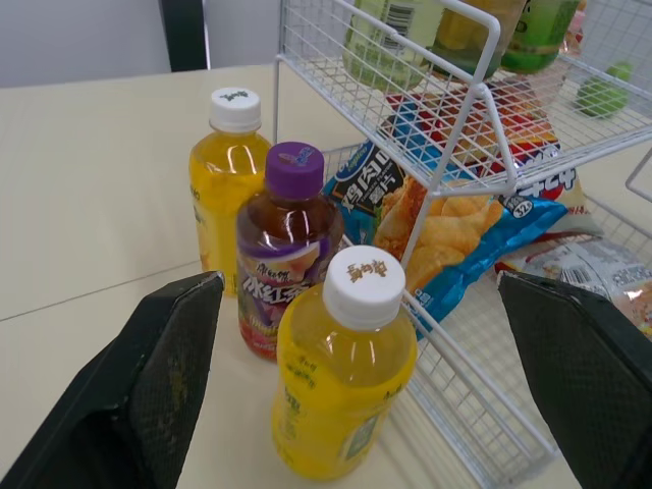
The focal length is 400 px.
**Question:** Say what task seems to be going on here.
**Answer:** The gripper seems to be reaching toward the drinks and snacks, perhaps to pick up a bottle.

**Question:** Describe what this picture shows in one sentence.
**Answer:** Two dark gripper fingers frame a pale table with three bottled drinks standing beside a white wire rack that holds snack bags and more bottles.

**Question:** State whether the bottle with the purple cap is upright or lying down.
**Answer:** Upright

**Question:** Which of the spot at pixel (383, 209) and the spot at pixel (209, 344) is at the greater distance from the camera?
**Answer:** the spot at pixel (383, 209)

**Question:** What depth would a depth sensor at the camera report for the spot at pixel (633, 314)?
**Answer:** 308 millimetres

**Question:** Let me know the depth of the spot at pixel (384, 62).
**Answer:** 253 millimetres

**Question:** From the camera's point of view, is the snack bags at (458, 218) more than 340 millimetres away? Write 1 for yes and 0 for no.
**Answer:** 0

